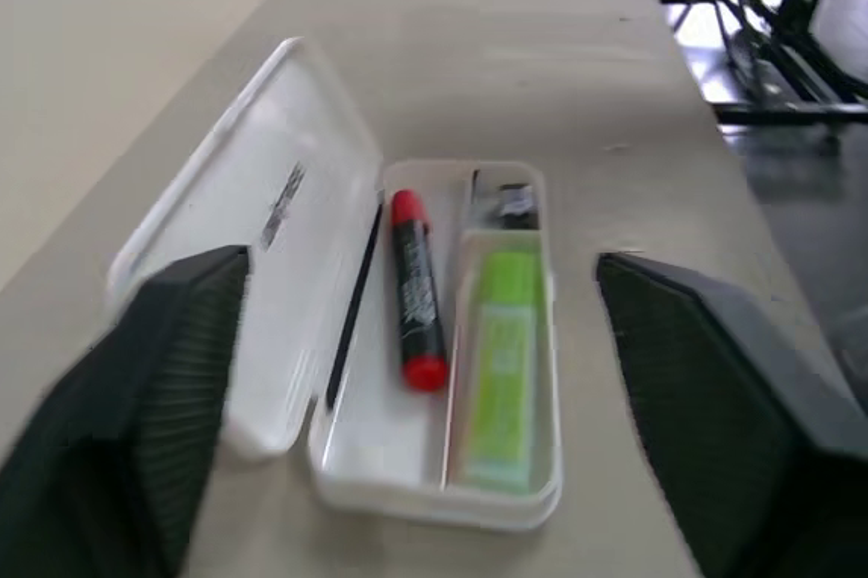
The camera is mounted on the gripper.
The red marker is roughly 16 millimeters across.
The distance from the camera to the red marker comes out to 247 millimeters.
